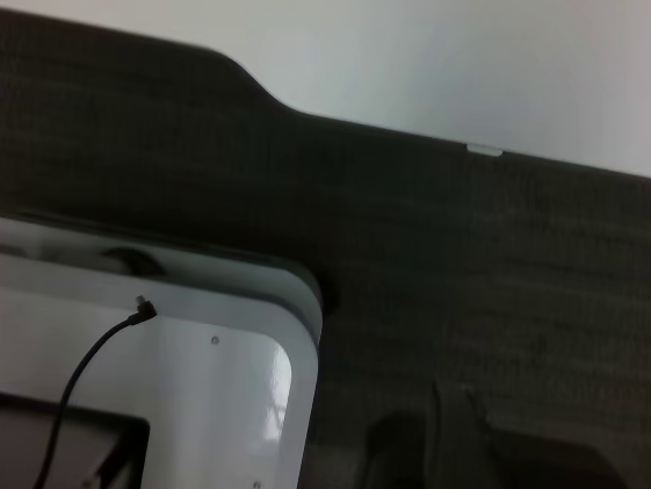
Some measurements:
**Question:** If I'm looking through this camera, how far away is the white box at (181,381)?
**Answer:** 53.5 cm.

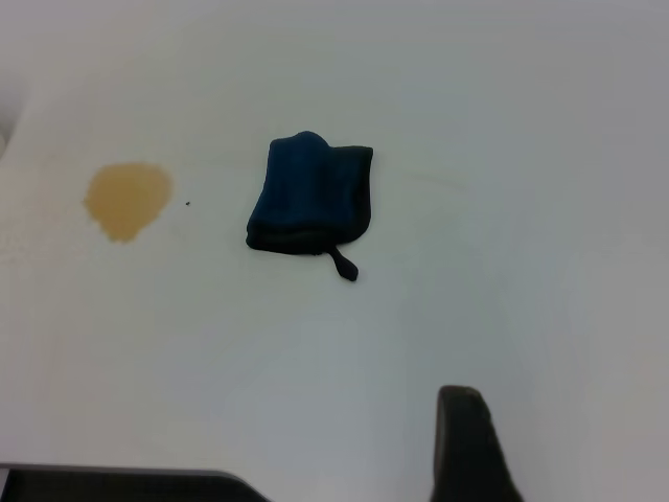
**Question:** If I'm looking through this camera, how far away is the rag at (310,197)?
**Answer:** 56.6 cm.

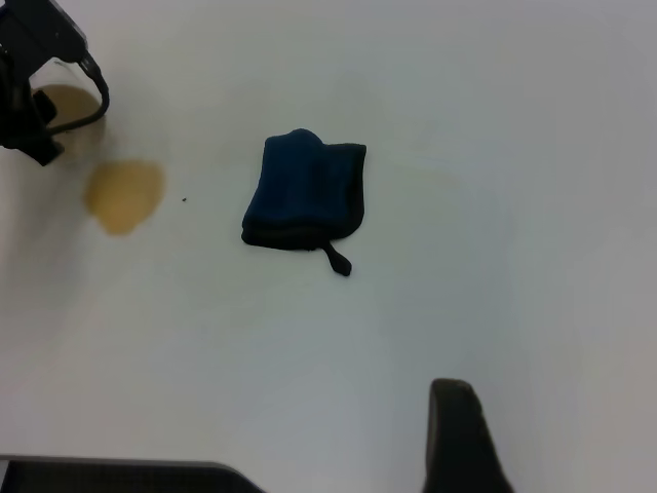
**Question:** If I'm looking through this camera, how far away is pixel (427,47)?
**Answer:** 68.1 cm.

